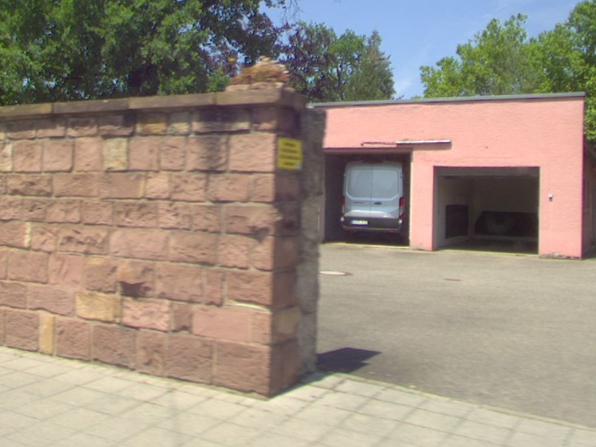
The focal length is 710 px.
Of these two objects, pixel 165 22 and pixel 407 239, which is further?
pixel 165 22

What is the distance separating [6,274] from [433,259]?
44.4 feet

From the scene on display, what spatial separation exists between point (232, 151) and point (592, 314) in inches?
255

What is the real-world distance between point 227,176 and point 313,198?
2.42ft

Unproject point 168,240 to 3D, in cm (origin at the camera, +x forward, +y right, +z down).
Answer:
(507, -94, 11)

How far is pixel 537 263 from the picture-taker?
17788 millimetres

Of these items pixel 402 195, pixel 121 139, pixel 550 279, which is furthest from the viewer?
pixel 402 195

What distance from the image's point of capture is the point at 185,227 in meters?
4.98

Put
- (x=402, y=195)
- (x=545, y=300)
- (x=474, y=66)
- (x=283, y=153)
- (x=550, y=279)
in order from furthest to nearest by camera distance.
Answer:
(x=474, y=66), (x=402, y=195), (x=550, y=279), (x=545, y=300), (x=283, y=153)

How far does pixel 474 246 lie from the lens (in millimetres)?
22938

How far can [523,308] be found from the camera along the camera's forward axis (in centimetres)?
976

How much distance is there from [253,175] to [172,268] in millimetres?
893

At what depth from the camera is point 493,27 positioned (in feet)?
252

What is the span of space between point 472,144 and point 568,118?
2448 mm

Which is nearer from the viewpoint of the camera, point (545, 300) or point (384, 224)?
point (545, 300)

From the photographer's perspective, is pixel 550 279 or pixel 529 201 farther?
pixel 529 201

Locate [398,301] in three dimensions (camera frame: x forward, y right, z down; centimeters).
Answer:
(1001, 136, 102)

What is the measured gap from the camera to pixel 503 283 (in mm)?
13417

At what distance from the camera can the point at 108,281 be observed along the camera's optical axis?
17.4 feet

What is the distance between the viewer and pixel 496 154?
63.2 ft

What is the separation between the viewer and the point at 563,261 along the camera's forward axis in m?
18.6

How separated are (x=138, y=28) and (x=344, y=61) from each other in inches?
1646

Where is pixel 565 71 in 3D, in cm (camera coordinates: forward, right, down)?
(7710, 2827, -1558)
